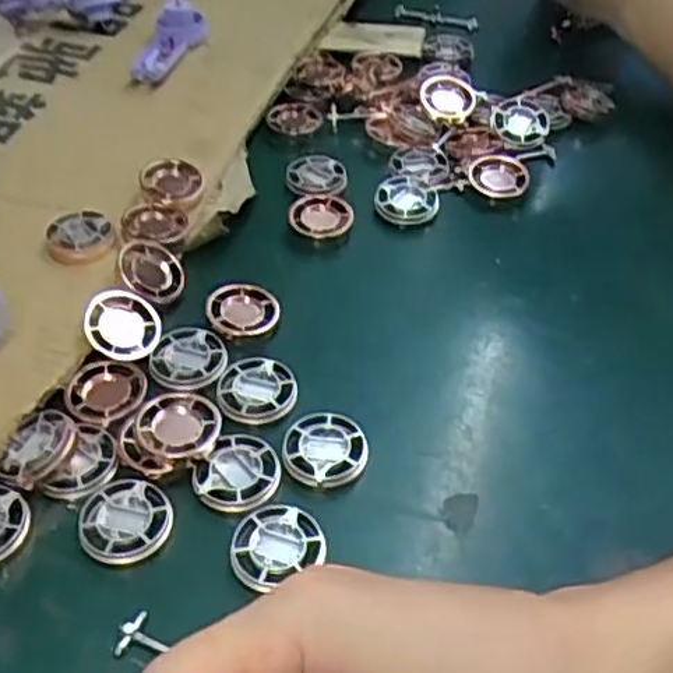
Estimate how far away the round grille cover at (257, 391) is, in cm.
41.9
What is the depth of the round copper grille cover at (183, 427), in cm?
39.0
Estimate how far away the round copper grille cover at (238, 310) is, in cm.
45.3
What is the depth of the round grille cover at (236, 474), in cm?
38.4
